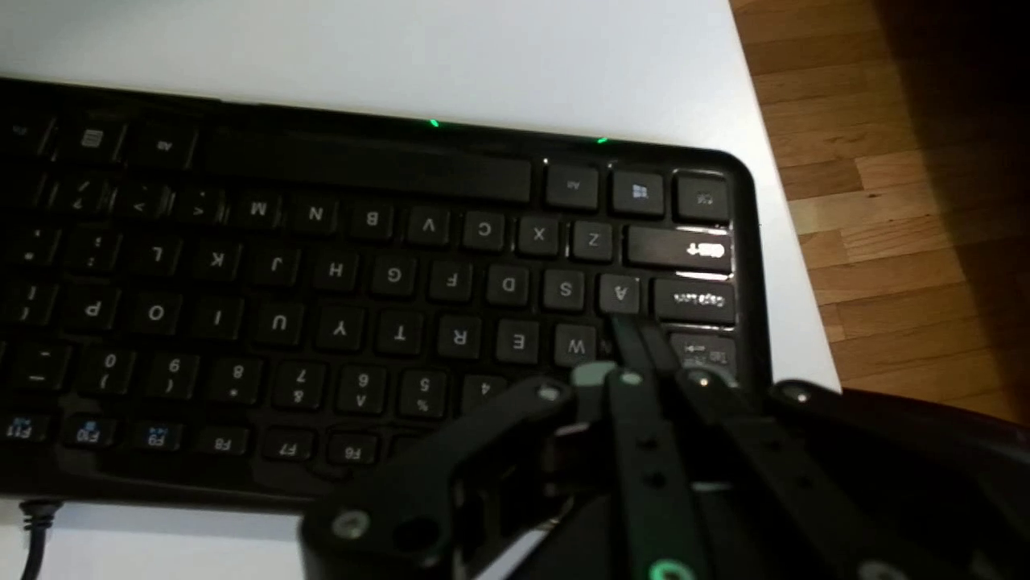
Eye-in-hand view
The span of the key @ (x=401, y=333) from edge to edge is 1.4 centimetres.
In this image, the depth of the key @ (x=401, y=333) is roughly 19.0 centimetres.
